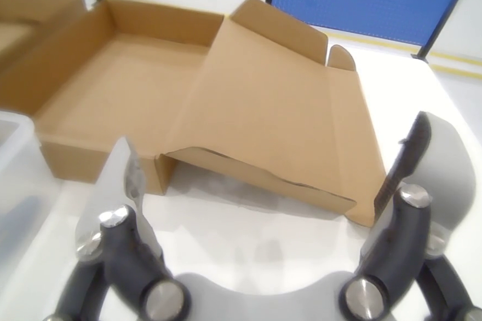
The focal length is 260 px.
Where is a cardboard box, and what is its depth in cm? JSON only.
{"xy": [245, 97], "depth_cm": 34.3}
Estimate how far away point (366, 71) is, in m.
0.529
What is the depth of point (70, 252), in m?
0.235
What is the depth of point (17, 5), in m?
0.457
